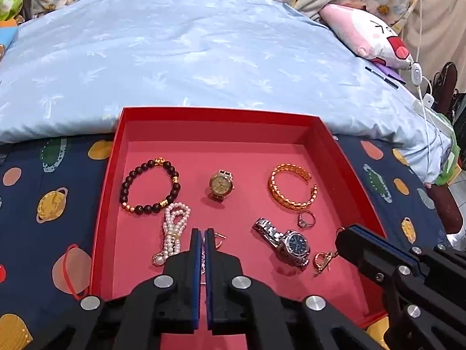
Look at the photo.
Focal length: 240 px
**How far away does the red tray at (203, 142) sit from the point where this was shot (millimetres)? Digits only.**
280

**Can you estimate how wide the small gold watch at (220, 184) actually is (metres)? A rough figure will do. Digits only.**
0.03

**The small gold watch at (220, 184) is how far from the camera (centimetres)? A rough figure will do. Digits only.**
22

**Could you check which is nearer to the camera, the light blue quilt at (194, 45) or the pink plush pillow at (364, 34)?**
light blue quilt

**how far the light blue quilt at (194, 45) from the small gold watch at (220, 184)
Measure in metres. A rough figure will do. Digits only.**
0.32

